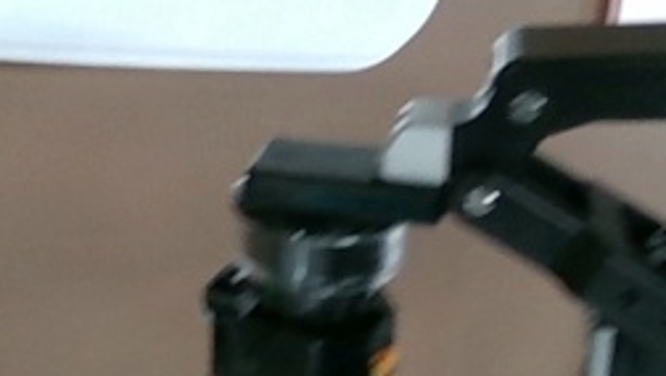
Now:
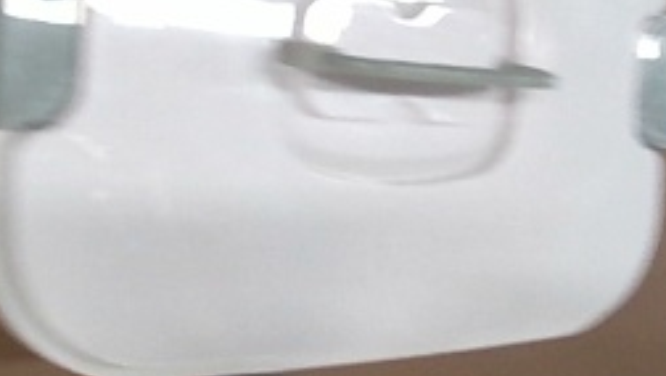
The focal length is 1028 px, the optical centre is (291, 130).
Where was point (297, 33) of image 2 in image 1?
out of view
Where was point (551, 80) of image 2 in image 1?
out of view
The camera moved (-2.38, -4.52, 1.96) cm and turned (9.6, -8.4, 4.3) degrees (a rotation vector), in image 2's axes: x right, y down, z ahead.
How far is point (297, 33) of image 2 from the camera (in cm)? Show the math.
Match in image 1: out of view, so can't triangulate
Depth: about 37.3 cm
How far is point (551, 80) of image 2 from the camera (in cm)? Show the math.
Match in image 1: out of view, so can't triangulate
Depth: about 44.1 cm
